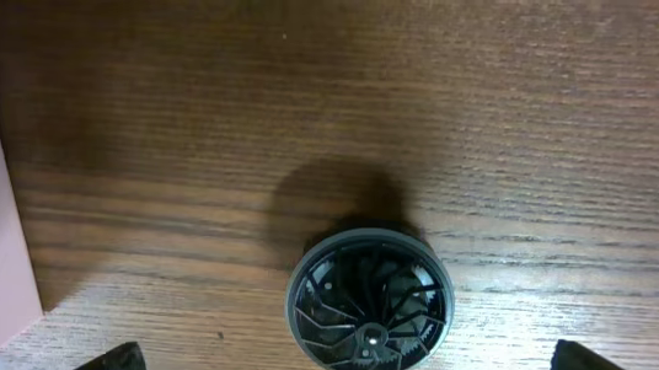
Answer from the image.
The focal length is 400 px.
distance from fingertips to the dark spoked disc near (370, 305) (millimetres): 28
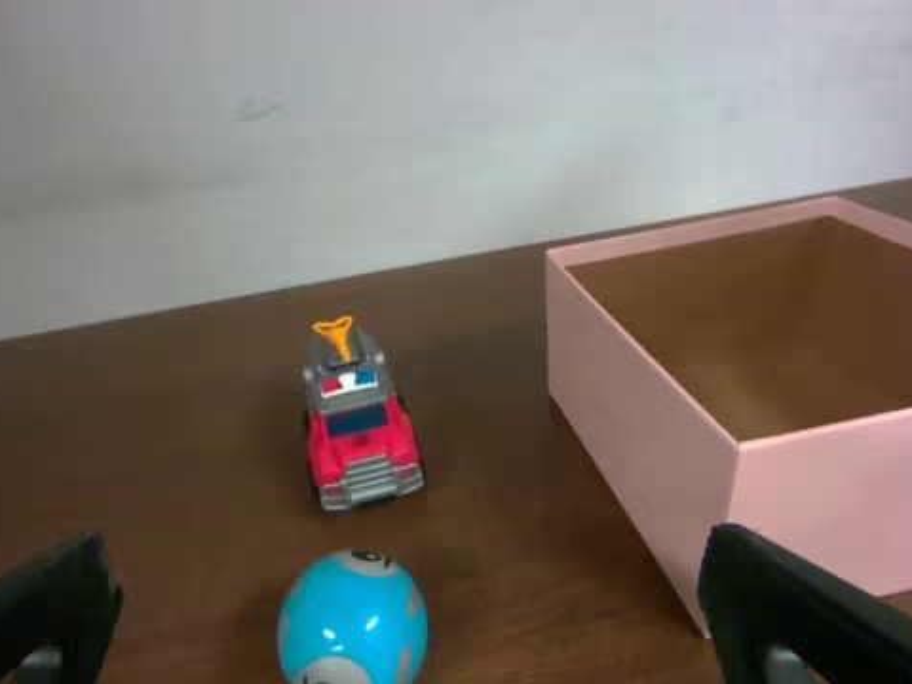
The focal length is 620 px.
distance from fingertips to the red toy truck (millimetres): 242
